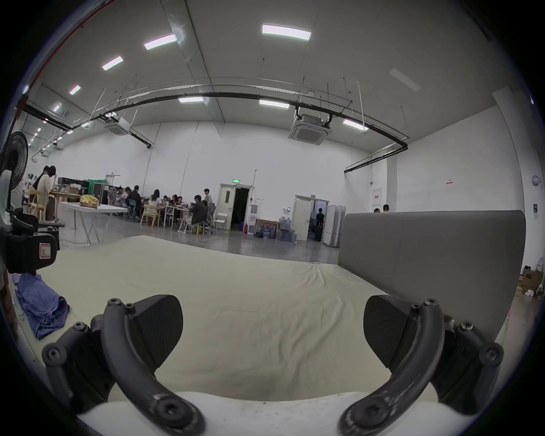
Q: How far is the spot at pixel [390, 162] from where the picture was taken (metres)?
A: 6.49m
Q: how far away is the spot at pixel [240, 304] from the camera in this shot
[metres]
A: 0.58m
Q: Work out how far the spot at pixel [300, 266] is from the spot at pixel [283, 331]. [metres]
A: 0.87m
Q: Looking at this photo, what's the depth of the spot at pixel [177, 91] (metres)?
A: 4.25m
